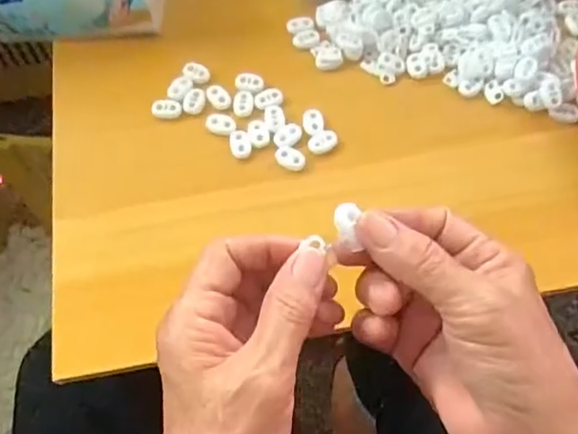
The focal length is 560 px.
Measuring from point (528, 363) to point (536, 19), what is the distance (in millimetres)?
338

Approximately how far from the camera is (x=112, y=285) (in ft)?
1.23

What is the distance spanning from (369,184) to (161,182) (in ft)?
0.49

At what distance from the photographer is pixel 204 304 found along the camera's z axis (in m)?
0.24

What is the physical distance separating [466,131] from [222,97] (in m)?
0.19

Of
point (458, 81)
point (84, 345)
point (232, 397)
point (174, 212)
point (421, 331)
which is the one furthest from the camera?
point (458, 81)

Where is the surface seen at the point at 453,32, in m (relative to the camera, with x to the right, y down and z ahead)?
(0.131, -0.148, 0.451)

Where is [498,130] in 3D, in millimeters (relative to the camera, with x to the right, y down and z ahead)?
(161, -67, 435)

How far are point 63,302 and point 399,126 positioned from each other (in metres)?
0.27

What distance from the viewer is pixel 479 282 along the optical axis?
242mm

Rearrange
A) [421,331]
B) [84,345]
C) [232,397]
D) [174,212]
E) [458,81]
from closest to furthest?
[232,397]
[421,331]
[84,345]
[174,212]
[458,81]

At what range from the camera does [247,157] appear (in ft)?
1.36

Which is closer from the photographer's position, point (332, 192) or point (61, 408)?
point (332, 192)

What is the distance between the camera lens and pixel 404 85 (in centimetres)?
44.4

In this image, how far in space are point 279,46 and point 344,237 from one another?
254mm

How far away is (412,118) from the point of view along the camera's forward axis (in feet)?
1.44

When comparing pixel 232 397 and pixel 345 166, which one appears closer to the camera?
pixel 232 397

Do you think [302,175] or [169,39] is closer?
[302,175]

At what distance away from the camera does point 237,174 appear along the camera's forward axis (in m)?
0.41

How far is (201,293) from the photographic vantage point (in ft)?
0.80

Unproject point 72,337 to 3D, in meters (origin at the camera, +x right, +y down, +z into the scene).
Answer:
(-0.137, 0.076, 0.357)

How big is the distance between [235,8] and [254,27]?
0.092 feet

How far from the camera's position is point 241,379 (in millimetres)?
220
